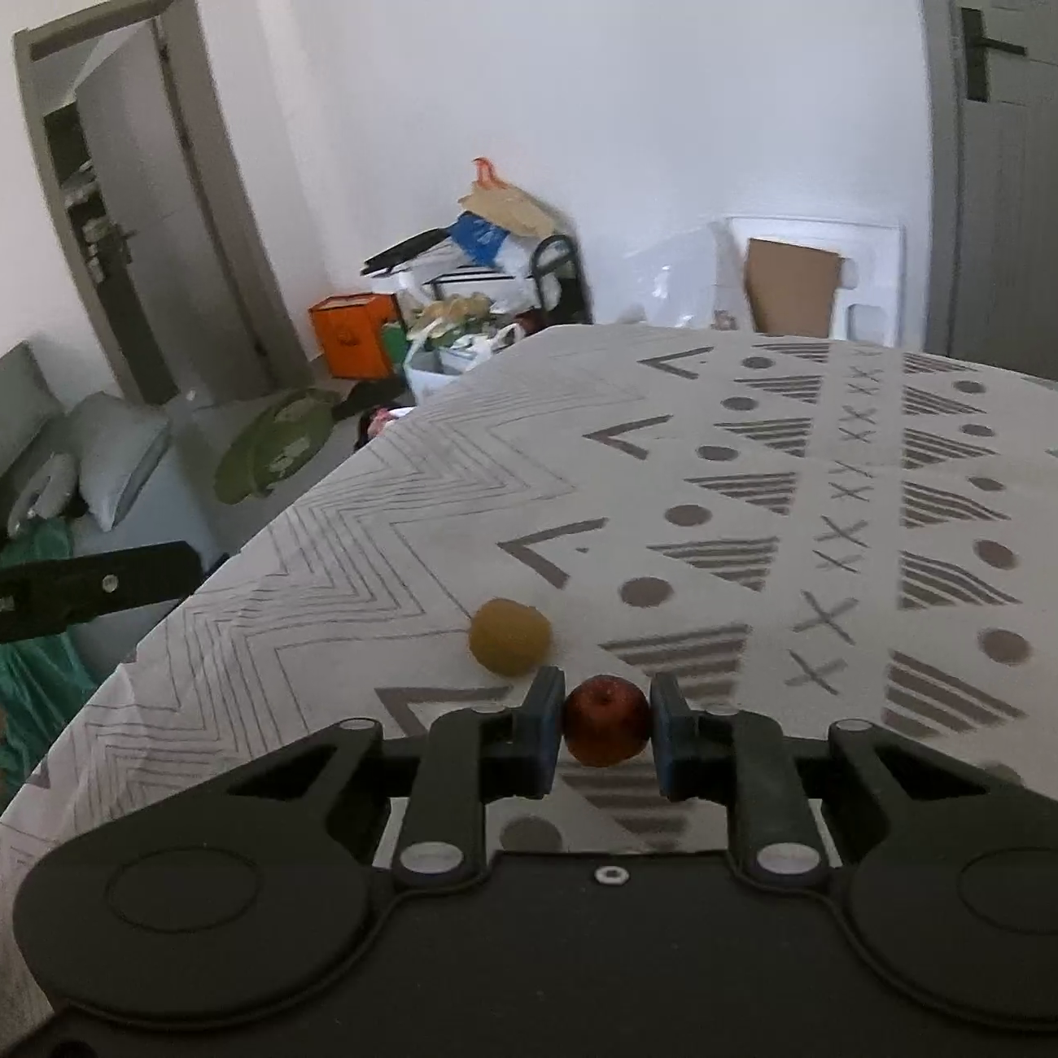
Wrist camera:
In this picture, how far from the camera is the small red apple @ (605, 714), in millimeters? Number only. 118
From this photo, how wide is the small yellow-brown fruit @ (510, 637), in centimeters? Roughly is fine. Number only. 3
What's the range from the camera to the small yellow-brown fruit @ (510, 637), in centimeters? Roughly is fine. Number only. 20
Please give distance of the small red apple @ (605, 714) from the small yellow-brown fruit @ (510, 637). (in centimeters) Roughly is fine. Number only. 9
